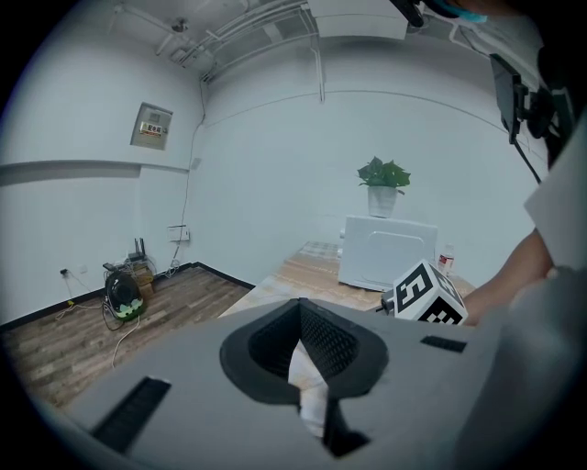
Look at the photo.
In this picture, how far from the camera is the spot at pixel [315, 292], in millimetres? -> 435
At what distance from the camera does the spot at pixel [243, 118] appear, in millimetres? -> 1268
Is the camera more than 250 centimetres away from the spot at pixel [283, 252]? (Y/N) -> N
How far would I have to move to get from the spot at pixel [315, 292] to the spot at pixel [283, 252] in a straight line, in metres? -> 0.917
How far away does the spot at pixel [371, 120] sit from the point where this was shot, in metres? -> 0.879
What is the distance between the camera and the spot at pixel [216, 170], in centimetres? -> 149.5
